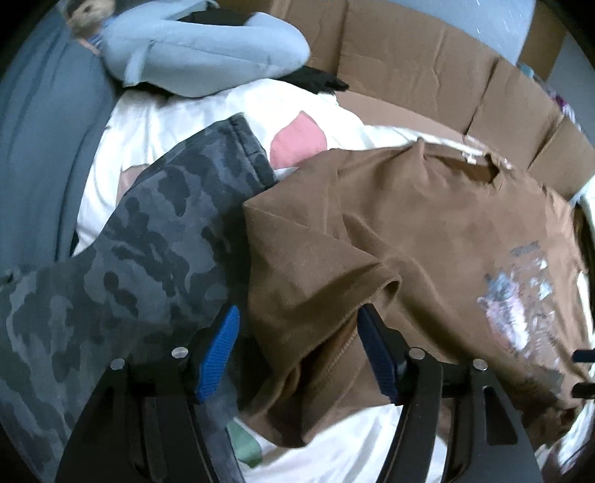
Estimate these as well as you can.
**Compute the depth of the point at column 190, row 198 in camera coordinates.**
18 cm

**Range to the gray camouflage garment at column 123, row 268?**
17 cm

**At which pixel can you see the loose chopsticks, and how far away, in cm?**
not in frame

